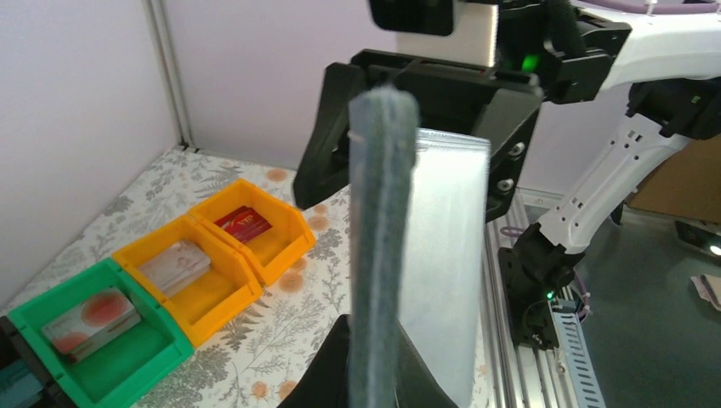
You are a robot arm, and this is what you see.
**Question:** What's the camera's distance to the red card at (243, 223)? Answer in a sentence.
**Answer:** From the viewpoint of this photo, the red card at (243, 223) is 25.8 in away.

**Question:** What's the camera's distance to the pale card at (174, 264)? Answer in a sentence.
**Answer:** From the viewpoint of this photo, the pale card at (174, 264) is 22.1 in away.

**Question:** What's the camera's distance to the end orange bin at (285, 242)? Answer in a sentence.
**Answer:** From the viewpoint of this photo, the end orange bin at (285, 242) is 25.9 in away.

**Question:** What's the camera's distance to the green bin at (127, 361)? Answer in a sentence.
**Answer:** From the viewpoint of this photo, the green bin at (127, 361) is 19.1 in away.

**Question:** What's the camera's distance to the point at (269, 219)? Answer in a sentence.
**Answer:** From the viewpoint of this photo, the point at (269, 219) is 26.2 in away.

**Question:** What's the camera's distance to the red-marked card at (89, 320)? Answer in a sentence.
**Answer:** From the viewpoint of this photo, the red-marked card at (89, 320) is 19.1 in away.

